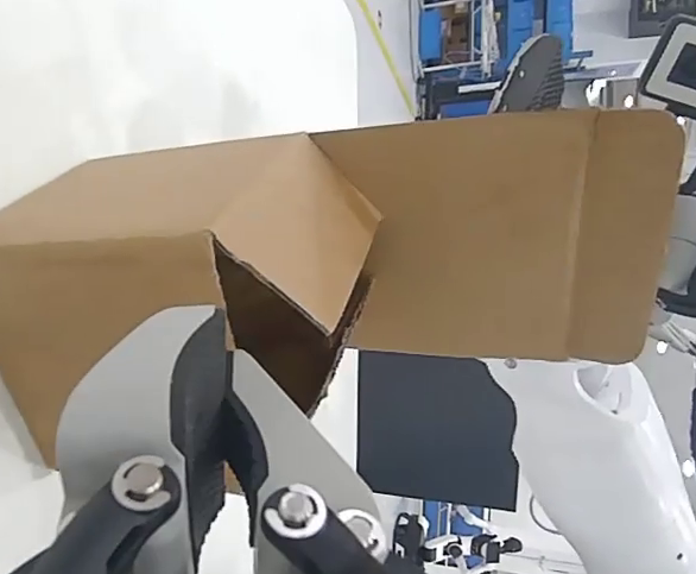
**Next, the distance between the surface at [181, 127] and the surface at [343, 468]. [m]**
My estimate is 0.216 m.

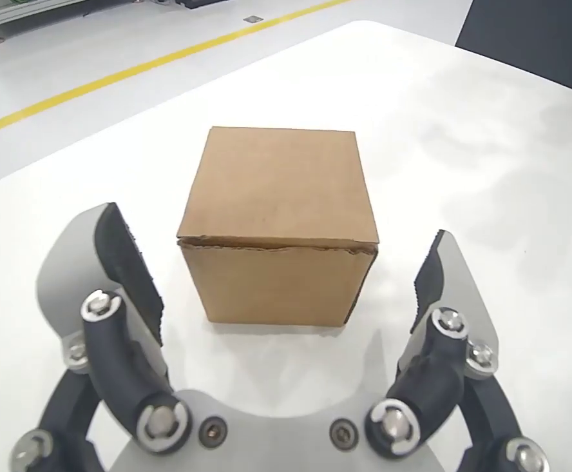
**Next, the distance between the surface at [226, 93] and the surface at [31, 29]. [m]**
My estimate is 2.804 m.

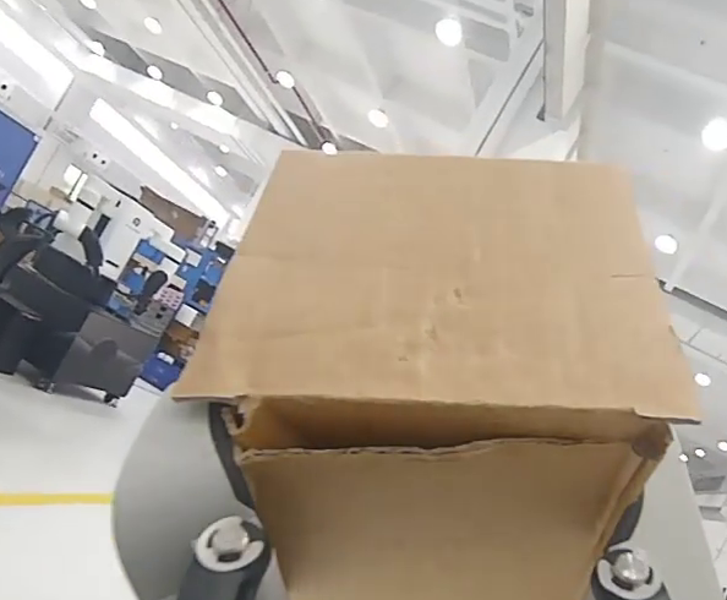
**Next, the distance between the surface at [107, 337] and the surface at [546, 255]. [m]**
My estimate is 4.921 m.

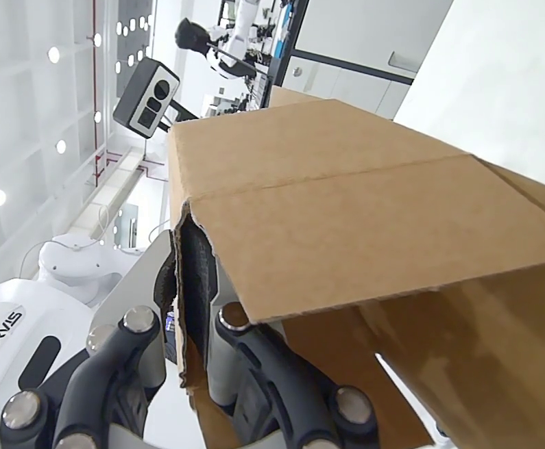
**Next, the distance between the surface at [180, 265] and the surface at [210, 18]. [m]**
My estimate is 6.567 m.

